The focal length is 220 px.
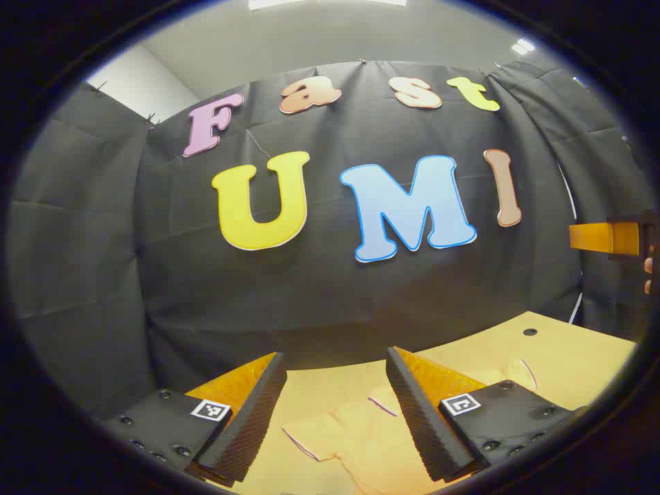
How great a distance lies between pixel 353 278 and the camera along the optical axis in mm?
660

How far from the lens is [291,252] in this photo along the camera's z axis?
2.223 ft

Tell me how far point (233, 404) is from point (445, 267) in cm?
70.9

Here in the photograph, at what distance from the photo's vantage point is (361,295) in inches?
25.67

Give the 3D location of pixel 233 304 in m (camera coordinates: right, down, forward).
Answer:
(-0.325, 0.215, 0.667)

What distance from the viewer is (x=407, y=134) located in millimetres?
711

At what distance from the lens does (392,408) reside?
376 millimetres

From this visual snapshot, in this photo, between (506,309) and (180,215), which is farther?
(180,215)

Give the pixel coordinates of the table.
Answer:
(566, 357)

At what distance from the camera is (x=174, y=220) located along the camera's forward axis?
754 mm

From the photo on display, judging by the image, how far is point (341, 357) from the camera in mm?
644

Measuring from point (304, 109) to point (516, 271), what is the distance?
4.167 feet

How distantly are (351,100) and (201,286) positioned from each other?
1.072 metres

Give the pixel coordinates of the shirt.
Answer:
(367, 440)

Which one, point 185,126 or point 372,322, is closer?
point 372,322

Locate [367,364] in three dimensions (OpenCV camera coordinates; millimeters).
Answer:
(124, 440, 631)

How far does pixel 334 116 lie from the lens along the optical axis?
0.797 metres

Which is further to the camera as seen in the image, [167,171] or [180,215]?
[167,171]

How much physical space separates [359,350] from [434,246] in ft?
1.500
